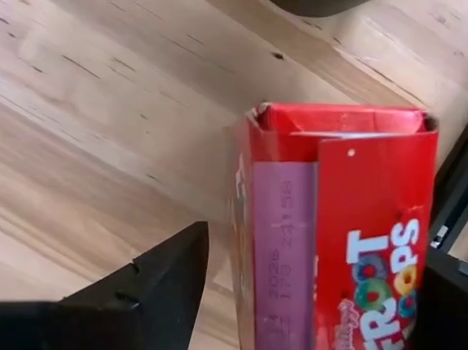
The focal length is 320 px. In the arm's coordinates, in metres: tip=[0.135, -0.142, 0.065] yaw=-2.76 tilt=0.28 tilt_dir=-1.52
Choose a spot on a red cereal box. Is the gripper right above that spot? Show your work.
Red cereal box: pixel (332, 191)
Going straight down, the gripper lands at: (290, 233)
Gap right in the picture ≈ -0.001 m
Gap up in the picture ≈ 0.021 m
Picture right, in the arm's axes = (cos(yaw), sin(yaw)) = (cos(-2.76), sin(-2.76)) = (-0.928, -0.372)
Picture up, in the arm's axes = (-sin(yaw), cos(yaw)) = (0.372, -0.928)
Move = gap right * picture right + gap up * picture up = -0.001 * (-0.928, -0.372) + 0.021 * (0.372, -0.928) = (0.009, -0.019) m
Goal = tip + move = (0.135, -0.142) + (0.009, -0.019) = (0.144, -0.161) m
Distance to move = sqrt(0.009^2 + (-0.019)^2) = 0.021 m
Lined up (within 0.02 m)? 0.021 >= 0.02, so no
